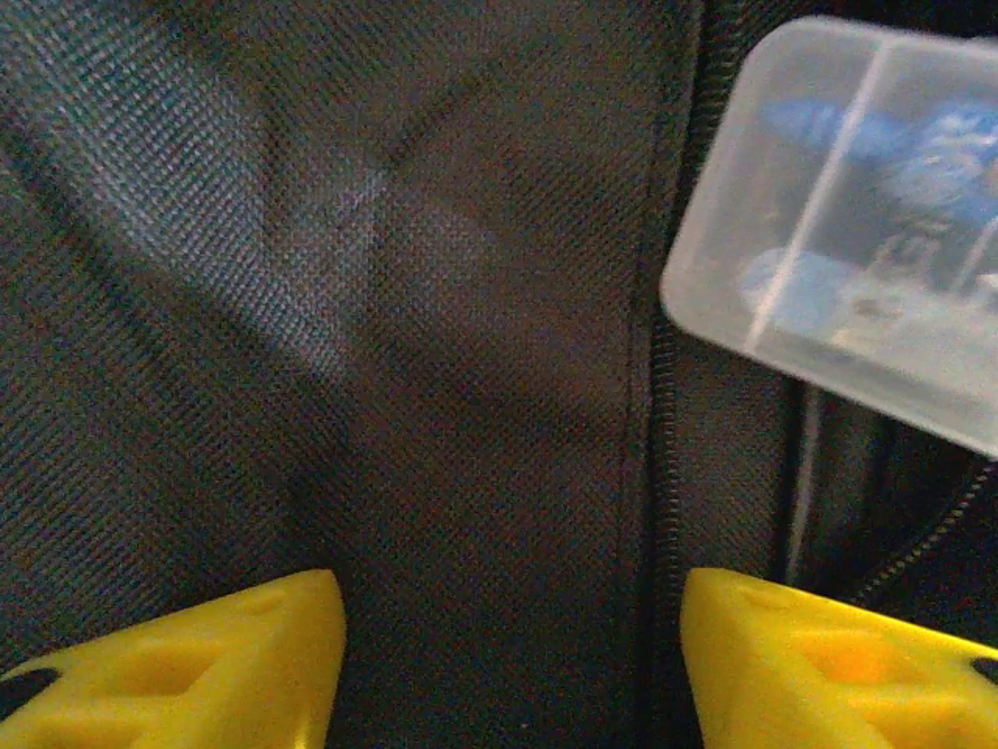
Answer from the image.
1. Is the fingertip distance to the dark fabric located at (x=331, y=269) shorter than 11 cm?
yep
